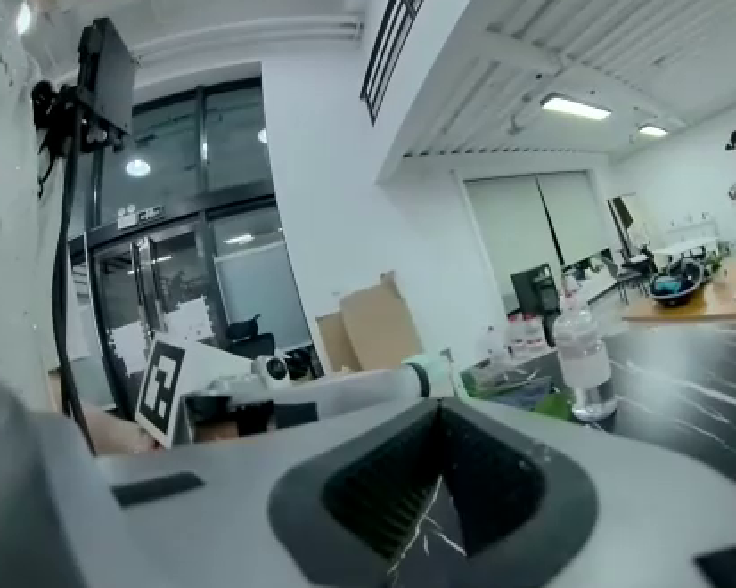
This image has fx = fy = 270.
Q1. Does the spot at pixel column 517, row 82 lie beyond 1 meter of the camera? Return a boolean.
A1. True

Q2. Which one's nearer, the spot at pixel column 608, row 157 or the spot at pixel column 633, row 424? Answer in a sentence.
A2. Of the spot at pixel column 608, row 157 and the spot at pixel column 633, row 424, the one in front from the camera's view is the spot at pixel column 633, row 424.

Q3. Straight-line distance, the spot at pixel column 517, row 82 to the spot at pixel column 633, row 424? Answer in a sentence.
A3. The actual distance between the spot at pixel column 517, row 82 and the spot at pixel column 633, row 424 is close to 2.94 meters.

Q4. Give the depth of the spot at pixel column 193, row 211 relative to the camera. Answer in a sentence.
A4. The picture puts the spot at pixel column 193, row 211 at a depth of 3.10 meters.

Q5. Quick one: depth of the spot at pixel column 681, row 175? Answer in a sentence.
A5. The spot at pixel column 681, row 175 appears at a camera distance of 2.47 meters.

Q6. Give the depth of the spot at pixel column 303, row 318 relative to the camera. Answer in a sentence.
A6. The spot at pixel column 303, row 318 has a depth from the camera of 3.21 meters.

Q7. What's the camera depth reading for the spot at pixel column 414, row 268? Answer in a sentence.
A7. In this image, the depth of the spot at pixel column 414, row 268 is roughly 3.19 meters.

